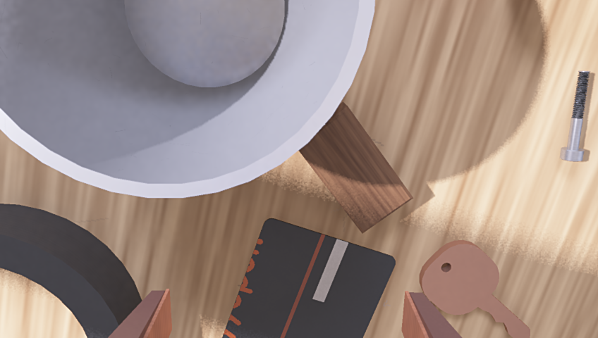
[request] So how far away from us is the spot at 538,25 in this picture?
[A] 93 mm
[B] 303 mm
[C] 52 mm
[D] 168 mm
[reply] [D] 168 mm
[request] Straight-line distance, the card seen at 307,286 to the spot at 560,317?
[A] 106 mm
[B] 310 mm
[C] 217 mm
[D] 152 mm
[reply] [A] 106 mm
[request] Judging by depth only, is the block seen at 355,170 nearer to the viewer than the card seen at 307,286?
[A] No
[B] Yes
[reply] [B] Yes
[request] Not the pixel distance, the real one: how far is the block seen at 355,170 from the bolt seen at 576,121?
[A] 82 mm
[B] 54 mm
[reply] [A] 82 mm
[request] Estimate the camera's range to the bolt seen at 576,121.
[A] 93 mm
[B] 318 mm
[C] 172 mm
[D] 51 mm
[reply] [C] 172 mm
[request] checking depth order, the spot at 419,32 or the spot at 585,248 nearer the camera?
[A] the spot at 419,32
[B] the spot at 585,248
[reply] [A] the spot at 419,32
